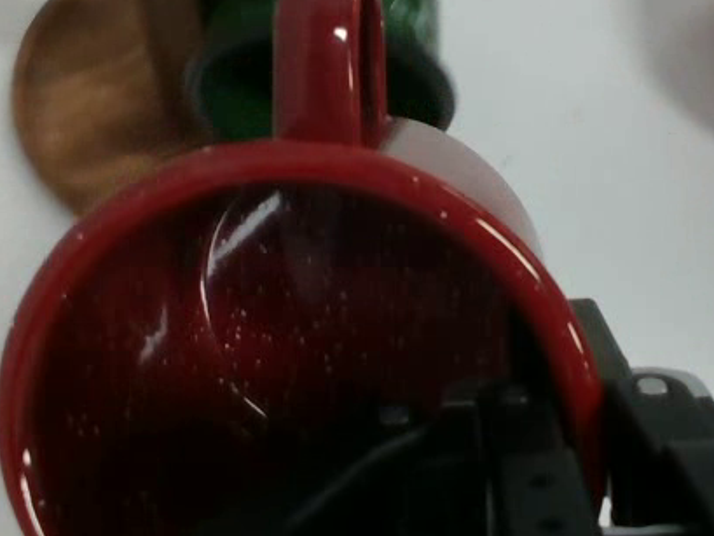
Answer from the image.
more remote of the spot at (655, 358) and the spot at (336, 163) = spot at (655, 358)
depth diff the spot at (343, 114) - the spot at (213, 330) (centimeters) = -5.5
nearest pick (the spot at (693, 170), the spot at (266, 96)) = spot at (266, 96)
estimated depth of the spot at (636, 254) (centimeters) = 44.6
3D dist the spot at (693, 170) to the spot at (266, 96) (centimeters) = 20.1
